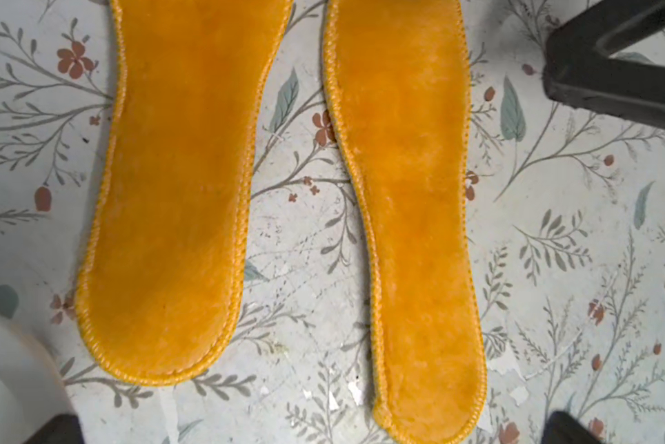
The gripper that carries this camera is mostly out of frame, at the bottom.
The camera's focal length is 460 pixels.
> Which way and how far, horizontally and vertically, to line the fingers up with the orange-yellow insole seen at [394, 41], in cm? Count right and up as positive.
[4.1, 4.1]
> How far forward along the approach axis does the orange-yellow insole seen at [394, 41] sit relative to the gripper's fingertips, in cm?
16.0
